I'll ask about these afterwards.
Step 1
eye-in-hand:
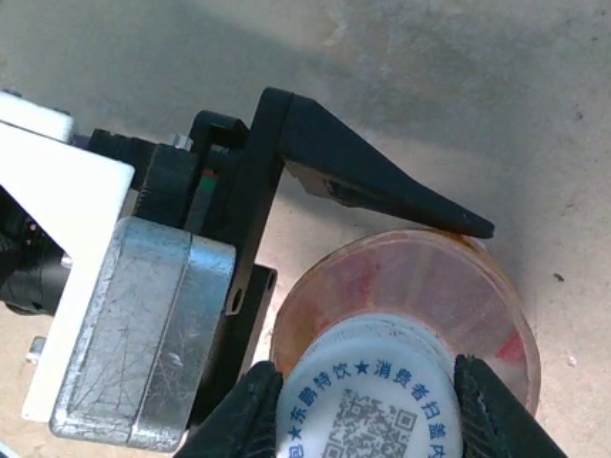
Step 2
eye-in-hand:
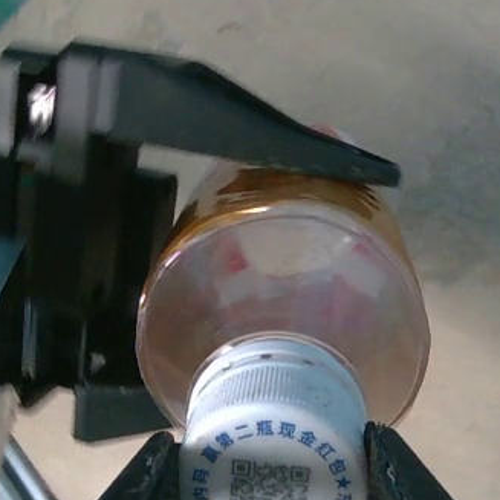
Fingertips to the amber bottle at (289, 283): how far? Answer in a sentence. Right now, the amber bottle at (289, 283) is 4.2 centimetres from the gripper tips.
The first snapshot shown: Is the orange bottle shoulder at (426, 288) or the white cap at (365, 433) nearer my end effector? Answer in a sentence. Of the two candidates, the orange bottle shoulder at (426, 288) and the white cap at (365, 433), the one nearest the TCP is the white cap.
